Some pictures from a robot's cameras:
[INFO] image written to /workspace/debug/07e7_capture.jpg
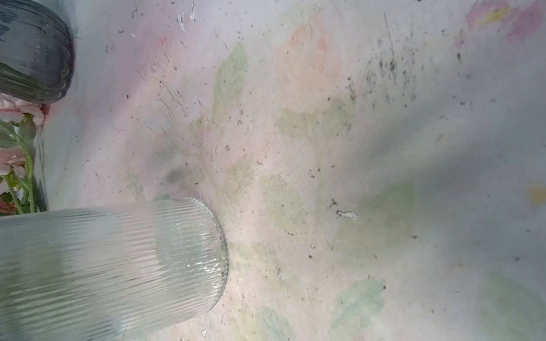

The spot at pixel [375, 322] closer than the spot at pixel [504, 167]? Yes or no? No
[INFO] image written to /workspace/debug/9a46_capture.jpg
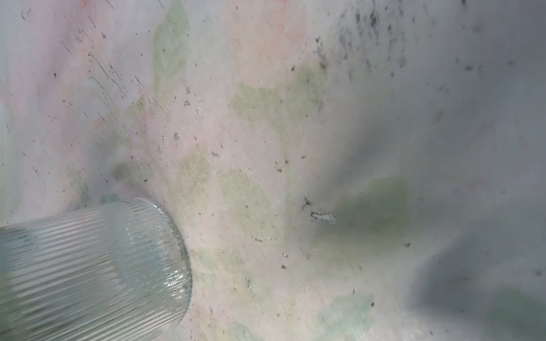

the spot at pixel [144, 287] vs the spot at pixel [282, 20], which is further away spot at pixel [144, 287]
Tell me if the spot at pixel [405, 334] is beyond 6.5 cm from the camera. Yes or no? Yes
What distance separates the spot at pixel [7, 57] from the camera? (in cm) 29.0
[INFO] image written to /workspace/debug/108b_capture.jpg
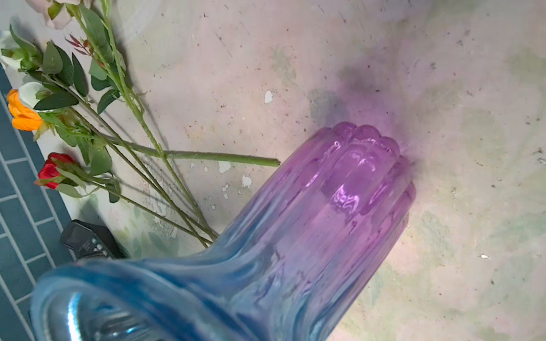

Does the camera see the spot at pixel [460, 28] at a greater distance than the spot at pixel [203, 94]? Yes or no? No
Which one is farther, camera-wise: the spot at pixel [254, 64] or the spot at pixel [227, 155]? spot at pixel [227, 155]
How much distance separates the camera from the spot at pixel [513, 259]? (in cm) 20.3
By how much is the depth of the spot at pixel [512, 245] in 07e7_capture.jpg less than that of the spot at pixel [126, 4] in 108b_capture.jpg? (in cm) 25.4
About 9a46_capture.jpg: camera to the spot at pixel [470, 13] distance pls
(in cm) 9.1
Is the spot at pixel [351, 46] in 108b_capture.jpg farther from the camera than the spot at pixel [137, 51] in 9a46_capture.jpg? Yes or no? Yes
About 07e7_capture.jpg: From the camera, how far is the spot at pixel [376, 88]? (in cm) 14.7
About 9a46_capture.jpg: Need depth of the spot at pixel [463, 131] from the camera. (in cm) 9.3
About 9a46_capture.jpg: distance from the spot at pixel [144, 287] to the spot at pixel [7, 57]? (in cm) 26.6
